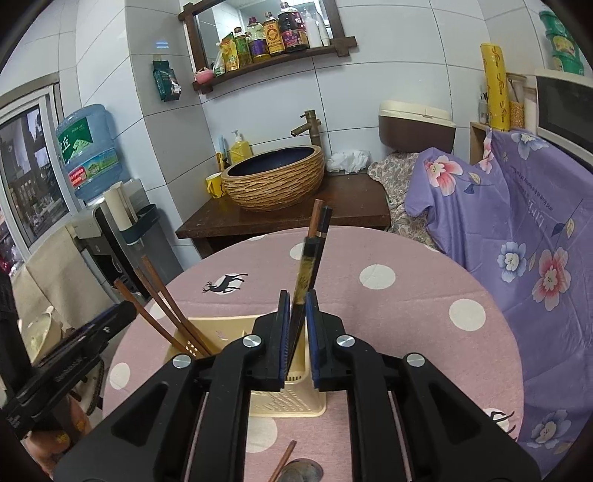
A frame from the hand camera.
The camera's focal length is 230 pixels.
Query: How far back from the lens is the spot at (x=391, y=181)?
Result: It's 74.7 centimeters away.
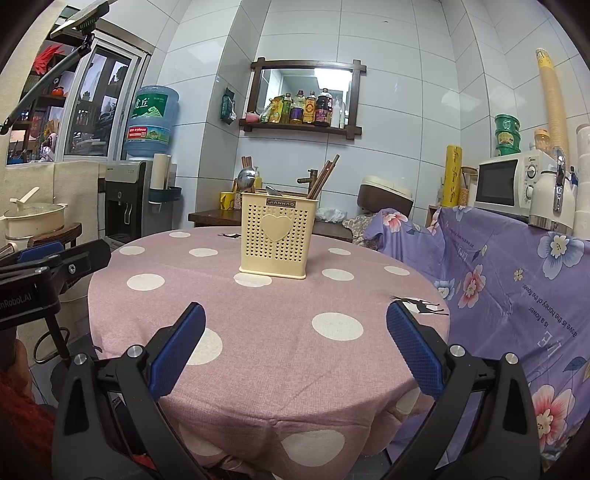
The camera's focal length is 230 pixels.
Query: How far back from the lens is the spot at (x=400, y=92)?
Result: It's 113.2 centimeters away.
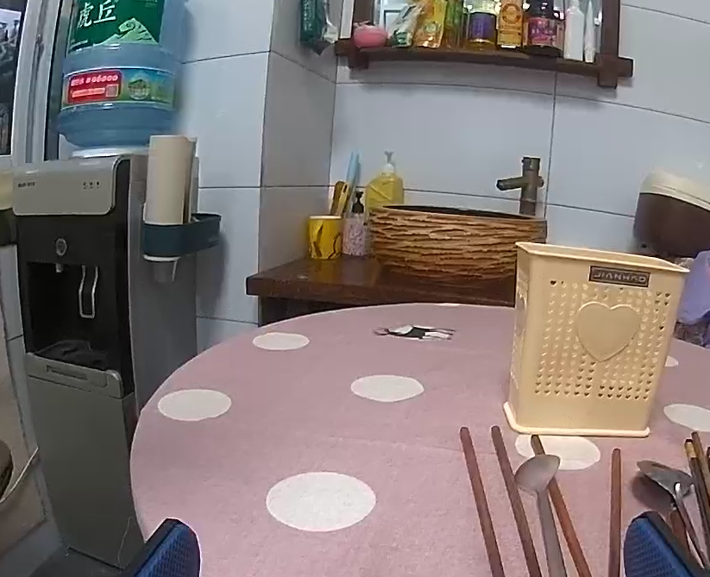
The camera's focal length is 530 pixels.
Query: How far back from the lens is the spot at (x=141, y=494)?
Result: It's 31.6 centimeters away.
